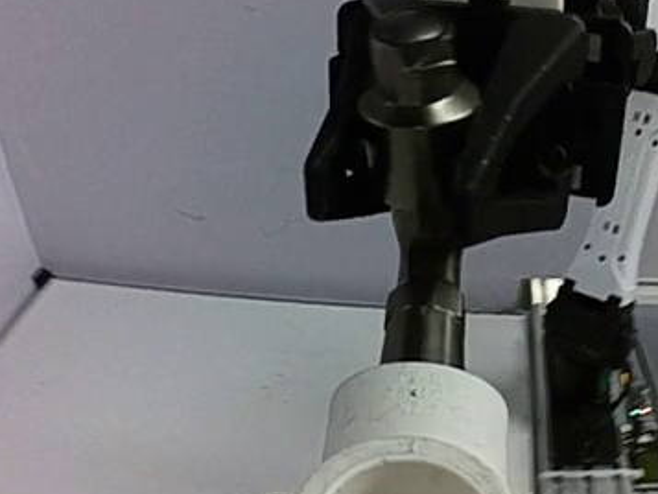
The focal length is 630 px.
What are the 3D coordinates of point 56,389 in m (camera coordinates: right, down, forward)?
(-0.347, 0.182, 0.735)

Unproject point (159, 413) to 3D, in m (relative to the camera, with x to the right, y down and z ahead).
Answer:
(-0.198, 0.192, 0.693)

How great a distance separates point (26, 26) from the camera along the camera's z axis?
28.93 inches

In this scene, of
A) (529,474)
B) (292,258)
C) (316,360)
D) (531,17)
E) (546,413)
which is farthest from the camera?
(292,258)

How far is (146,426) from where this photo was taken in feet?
2.229

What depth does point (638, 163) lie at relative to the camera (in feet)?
1.613

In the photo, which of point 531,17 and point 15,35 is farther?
point 15,35

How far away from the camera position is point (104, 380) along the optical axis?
29.22 inches

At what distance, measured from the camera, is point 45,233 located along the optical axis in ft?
3.050

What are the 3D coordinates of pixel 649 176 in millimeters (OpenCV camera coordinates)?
(279, -60, 495)

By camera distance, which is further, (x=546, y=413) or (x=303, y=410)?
(x=303, y=410)

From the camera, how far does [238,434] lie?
0.662m

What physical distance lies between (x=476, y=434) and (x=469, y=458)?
0.036 feet

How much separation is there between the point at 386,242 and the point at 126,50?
0.405 metres

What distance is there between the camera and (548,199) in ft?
0.564

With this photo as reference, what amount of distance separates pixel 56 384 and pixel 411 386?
2.462 ft

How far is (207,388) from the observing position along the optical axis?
2.372 feet

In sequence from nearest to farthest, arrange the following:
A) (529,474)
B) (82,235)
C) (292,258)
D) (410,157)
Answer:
(410,157), (529,474), (292,258), (82,235)

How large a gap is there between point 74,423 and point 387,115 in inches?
26.81

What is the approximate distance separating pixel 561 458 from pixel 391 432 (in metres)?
0.552

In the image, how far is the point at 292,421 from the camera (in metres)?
0.671

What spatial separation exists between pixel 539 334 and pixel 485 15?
0.620 metres

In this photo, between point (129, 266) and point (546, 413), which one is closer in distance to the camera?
point (546, 413)
